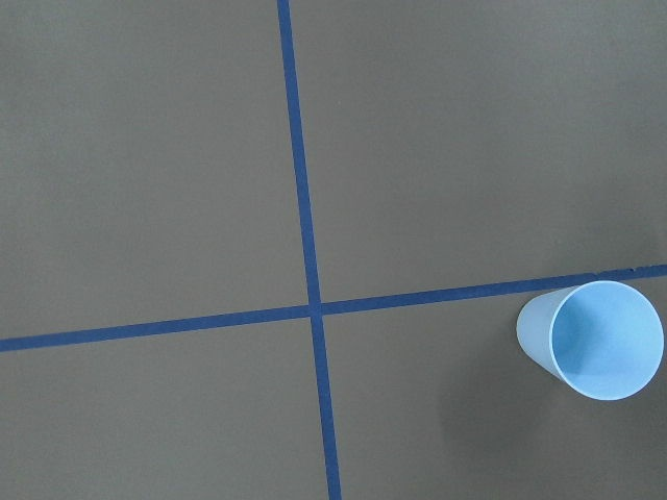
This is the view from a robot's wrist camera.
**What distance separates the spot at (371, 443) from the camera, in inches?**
Roughly 15.5 inches

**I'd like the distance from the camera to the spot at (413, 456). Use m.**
Roughly 0.393 metres

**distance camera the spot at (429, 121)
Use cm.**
Roughly 41.4 centimetres

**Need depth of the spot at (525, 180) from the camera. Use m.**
Roughly 0.411 metres

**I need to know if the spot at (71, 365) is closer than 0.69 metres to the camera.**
Yes

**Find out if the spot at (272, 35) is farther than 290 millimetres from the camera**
Yes

